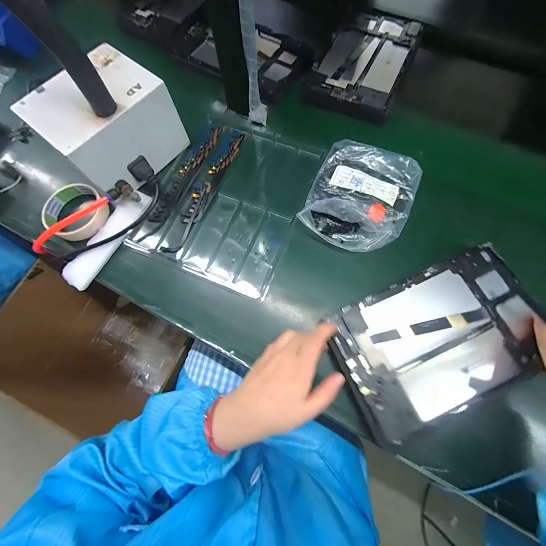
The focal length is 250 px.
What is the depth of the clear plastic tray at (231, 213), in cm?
38.8
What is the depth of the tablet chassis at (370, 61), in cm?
44.6
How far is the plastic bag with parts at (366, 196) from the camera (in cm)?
36.6
